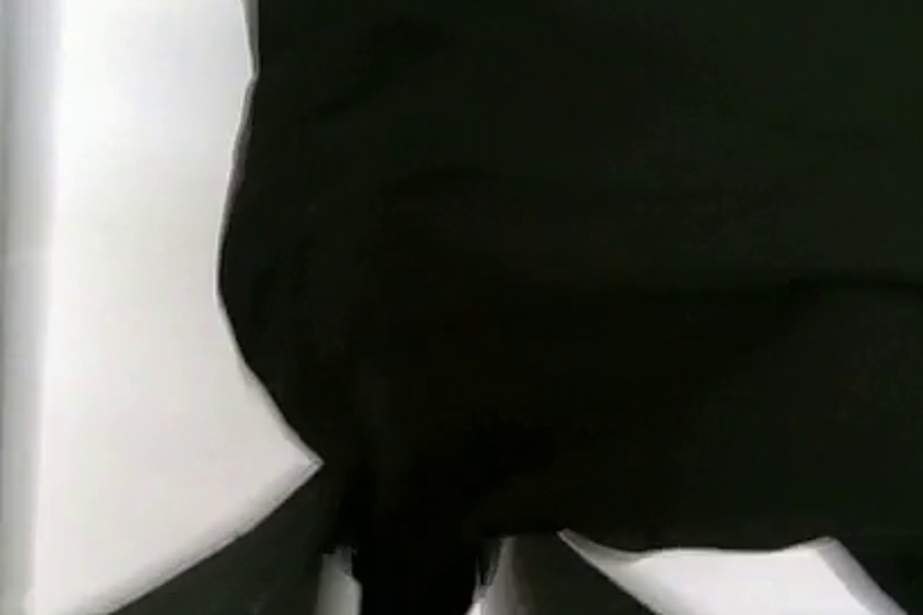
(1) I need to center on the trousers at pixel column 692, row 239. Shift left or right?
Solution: right
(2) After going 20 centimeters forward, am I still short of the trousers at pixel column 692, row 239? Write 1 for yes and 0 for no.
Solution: 0
